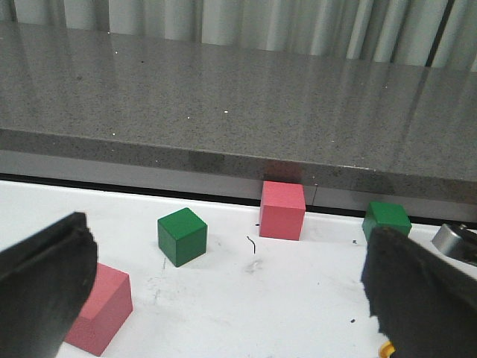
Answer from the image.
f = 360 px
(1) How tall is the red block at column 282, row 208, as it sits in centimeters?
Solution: 6.1 cm
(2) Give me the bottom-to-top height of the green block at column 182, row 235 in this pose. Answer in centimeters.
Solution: 5.0 cm
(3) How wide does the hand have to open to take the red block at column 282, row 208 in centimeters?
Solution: 6.2 cm
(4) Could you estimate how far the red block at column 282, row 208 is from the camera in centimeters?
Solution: 50.9 cm
